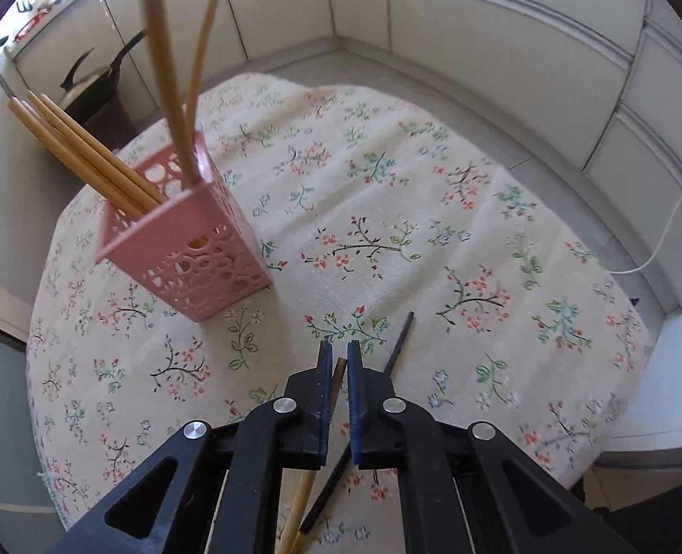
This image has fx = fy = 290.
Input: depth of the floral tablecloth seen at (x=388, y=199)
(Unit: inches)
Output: It's 9.0 in away.
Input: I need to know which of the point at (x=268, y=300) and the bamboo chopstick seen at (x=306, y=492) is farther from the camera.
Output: The point at (x=268, y=300) is the more distant one.
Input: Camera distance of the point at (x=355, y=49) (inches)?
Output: Maybe 37.5 in.
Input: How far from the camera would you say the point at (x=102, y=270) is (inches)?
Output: 9.2 in from the camera.
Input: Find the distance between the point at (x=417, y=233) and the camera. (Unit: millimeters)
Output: I'd estimate 209 mm.
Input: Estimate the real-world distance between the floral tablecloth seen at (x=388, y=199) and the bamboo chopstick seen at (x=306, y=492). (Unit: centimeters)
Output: It's about 22.2 cm.
